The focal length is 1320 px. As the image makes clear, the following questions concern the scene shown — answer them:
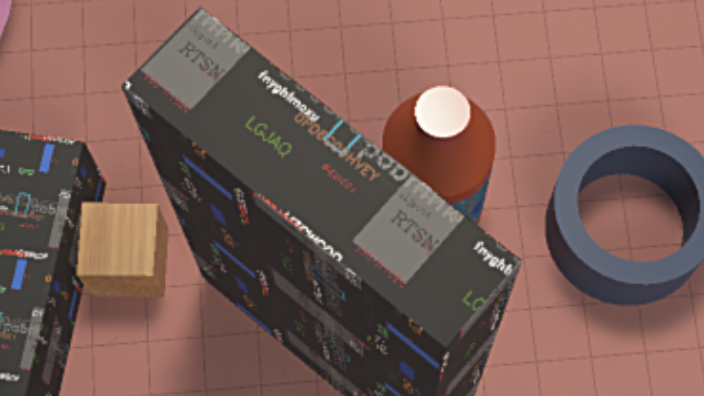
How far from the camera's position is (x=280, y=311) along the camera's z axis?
2.437ft

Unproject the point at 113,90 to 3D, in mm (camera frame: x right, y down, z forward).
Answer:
(-159, -71, 898)

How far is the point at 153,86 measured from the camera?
0.582 meters

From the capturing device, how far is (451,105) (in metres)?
0.731

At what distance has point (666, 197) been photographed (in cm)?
86.6

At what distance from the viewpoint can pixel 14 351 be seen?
0.764m

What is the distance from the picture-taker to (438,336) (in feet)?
1.774

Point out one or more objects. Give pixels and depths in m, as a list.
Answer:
- block [122, 250]: 0.810 m

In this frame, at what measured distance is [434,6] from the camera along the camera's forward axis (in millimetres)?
917

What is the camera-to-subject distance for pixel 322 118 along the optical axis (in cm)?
57.5

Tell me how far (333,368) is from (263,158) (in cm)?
23.1

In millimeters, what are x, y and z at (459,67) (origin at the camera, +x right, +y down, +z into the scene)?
(73, -88, 900)
